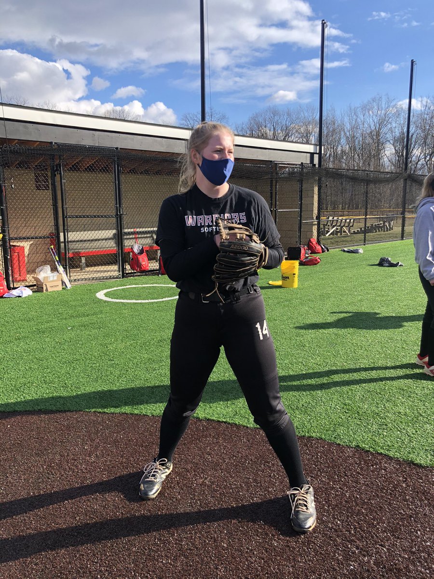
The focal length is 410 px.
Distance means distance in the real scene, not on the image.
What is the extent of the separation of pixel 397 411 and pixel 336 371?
2.95 feet

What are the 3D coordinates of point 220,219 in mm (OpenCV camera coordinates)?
(16, -357, 2086)

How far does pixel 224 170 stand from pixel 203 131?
0.25m

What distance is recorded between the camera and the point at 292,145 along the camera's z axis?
1603cm

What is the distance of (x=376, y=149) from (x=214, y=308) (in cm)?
4342

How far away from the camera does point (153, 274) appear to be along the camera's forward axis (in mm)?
10836

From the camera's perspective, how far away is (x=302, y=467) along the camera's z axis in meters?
2.37

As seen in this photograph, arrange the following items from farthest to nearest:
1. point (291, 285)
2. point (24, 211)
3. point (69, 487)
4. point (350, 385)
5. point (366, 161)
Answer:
point (366, 161), point (24, 211), point (291, 285), point (350, 385), point (69, 487)

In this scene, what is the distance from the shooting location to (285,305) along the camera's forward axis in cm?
704

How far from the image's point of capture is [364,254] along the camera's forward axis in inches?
561

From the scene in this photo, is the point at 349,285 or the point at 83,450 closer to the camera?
the point at 83,450

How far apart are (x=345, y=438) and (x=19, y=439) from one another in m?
2.40

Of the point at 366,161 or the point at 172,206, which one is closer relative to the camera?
the point at 172,206

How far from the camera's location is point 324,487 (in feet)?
8.00

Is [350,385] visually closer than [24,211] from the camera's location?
Yes

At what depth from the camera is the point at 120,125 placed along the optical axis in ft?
38.3

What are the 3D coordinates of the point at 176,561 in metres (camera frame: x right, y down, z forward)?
(-0.19, 1.29, 1.95)

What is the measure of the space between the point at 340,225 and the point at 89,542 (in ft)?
72.2

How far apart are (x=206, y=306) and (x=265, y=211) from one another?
637 millimetres

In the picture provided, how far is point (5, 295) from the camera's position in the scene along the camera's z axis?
808cm

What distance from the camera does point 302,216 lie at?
14.5 m

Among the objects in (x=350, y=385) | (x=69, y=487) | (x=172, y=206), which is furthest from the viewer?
(x=350, y=385)

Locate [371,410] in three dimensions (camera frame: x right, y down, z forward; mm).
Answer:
(1248, 982, 3322)
